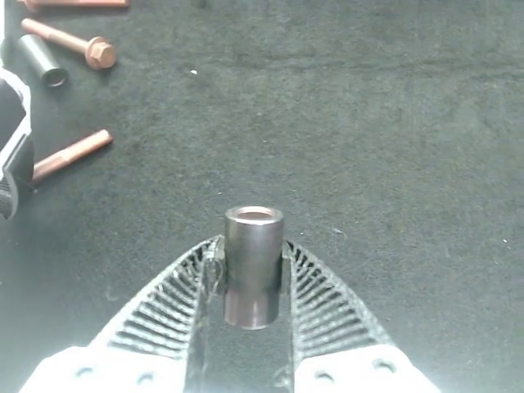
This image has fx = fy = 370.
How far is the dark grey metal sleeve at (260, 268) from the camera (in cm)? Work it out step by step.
Physical size: about 1.8 cm
Opposite edges: (226, 268), (282, 268)
Apparent size = 282 - 226 = 56 px
Depth = focal length * physical size / apparent size = 370 * 1.8 / 56 = 11.9 cm
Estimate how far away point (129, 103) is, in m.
0.259
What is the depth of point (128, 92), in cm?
26.1
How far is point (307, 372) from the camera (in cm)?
7.7
